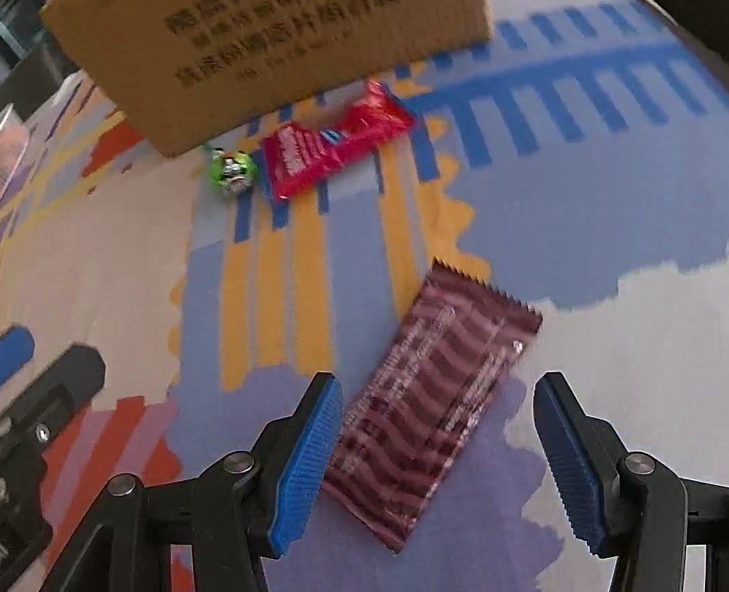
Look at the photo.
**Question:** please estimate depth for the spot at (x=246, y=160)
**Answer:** The depth is 20.9 cm.

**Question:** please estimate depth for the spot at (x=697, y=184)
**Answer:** The depth is 13.3 cm.

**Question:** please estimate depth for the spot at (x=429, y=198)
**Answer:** The depth is 17.8 cm.

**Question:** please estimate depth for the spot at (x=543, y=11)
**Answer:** The depth is 20.7 cm.

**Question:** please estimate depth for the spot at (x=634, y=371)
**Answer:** The depth is 12.1 cm.

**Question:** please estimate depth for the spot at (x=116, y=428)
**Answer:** The depth is 19.6 cm.

